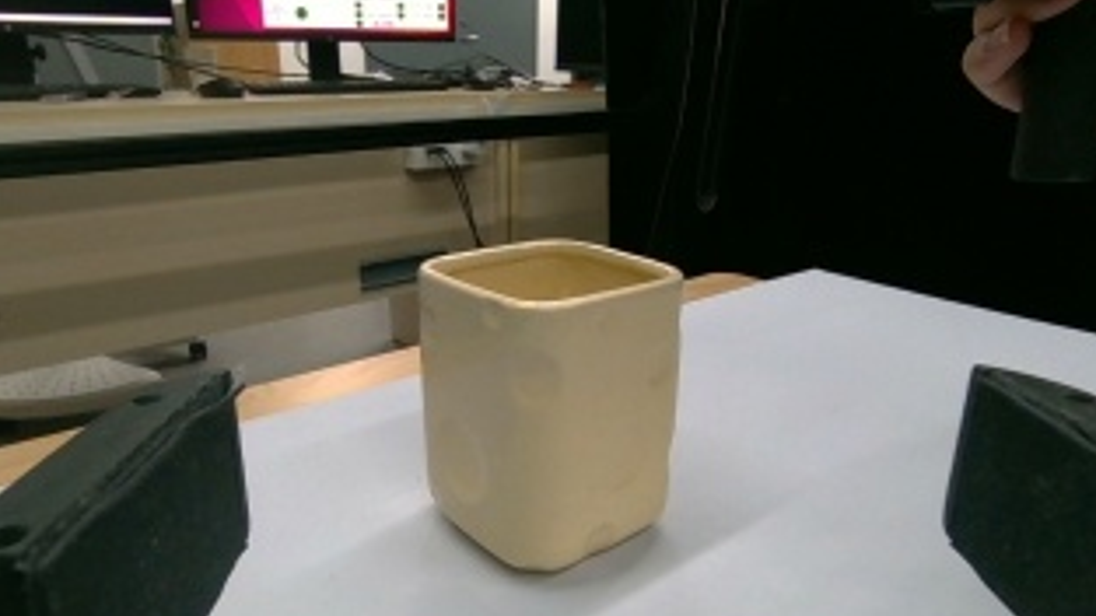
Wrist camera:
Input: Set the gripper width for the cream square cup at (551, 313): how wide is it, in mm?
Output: The span of the cream square cup at (551, 313) from edge to edge is 96 millimeters.
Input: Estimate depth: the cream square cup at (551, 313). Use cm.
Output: The distance from the camera to the cream square cup at (551, 313) is 24.4 centimeters.
